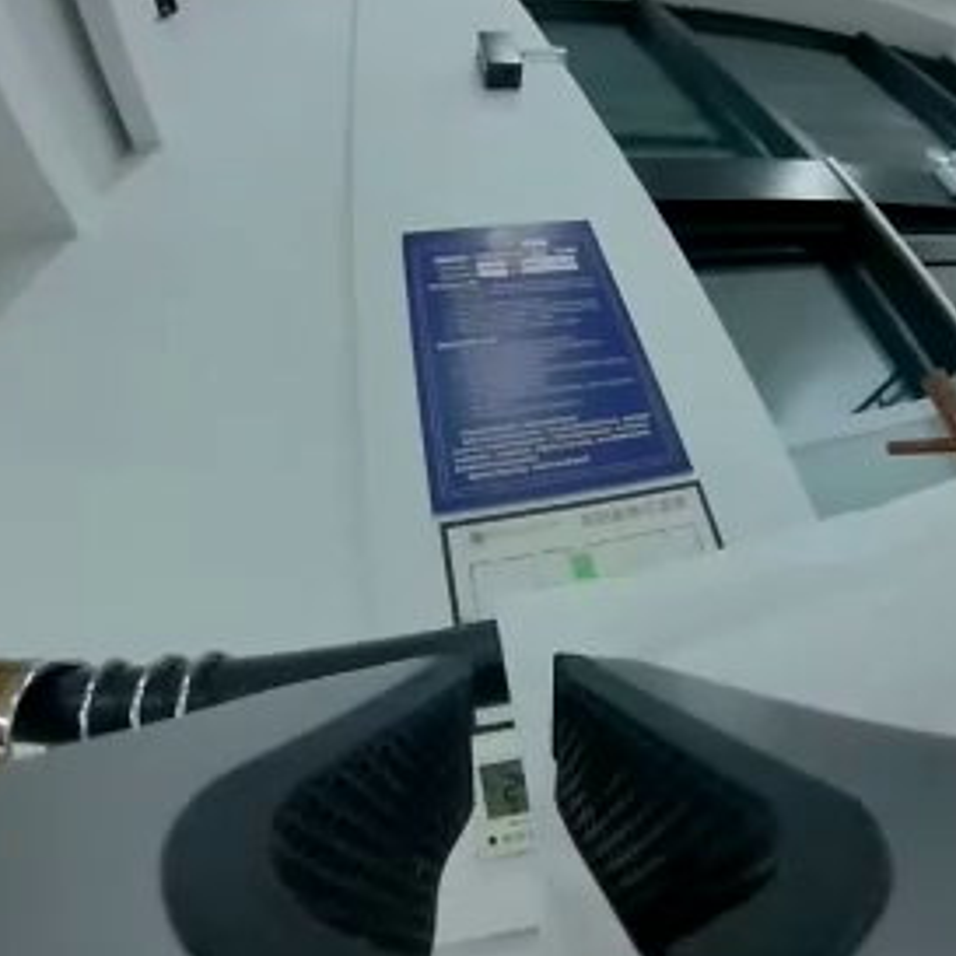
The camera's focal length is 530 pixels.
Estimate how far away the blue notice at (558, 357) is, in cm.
68.3
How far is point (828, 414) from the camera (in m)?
1.169
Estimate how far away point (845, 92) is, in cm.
251.6
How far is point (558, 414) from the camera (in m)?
0.622
